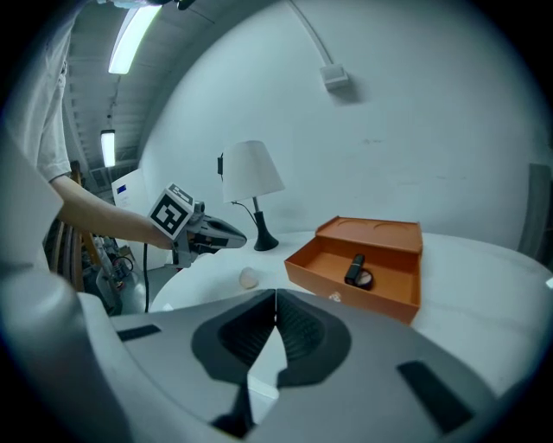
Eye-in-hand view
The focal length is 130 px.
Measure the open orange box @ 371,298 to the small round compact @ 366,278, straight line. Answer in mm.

Roughly 75 mm

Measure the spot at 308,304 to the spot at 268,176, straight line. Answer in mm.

Roughly 348 mm

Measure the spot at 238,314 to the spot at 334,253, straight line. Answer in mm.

Roughly 311 mm

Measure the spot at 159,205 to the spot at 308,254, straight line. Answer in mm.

Roughly 330 mm

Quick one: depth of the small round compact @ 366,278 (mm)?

Roughly 206 mm

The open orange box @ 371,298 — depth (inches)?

Roughly 5.5 in

